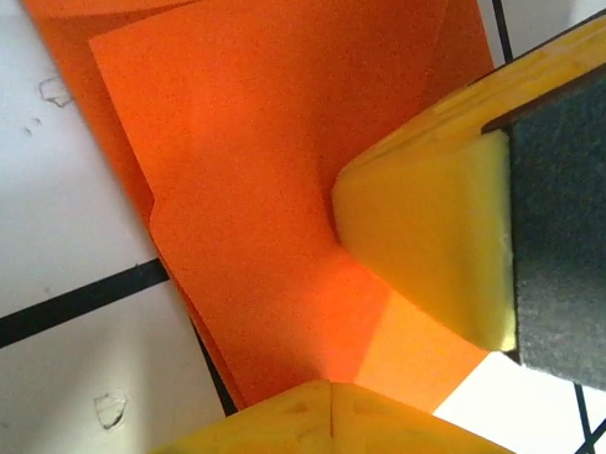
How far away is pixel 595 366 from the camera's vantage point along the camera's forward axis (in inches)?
2.62

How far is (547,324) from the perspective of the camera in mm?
67

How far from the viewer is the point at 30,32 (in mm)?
70

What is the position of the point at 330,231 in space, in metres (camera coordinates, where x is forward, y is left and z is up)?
(0.096, -0.005, -0.001)

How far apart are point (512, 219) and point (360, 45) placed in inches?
2.07

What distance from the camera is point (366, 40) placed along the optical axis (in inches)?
3.91

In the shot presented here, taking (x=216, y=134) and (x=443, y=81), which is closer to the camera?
(x=216, y=134)

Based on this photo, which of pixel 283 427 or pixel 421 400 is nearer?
pixel 283 427

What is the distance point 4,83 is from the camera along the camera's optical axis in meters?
0.068

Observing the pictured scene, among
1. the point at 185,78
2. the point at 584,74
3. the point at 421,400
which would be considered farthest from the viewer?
the point at 421,400

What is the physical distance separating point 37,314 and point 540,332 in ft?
0.234

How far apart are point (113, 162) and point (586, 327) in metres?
0.072

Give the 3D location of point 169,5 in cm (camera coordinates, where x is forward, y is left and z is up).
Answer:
(8.0, 2.2, 3.6)

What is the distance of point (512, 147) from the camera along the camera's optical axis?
60mm

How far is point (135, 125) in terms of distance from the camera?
0.251 ft

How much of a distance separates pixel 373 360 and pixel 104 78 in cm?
7.3

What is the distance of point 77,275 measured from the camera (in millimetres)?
73
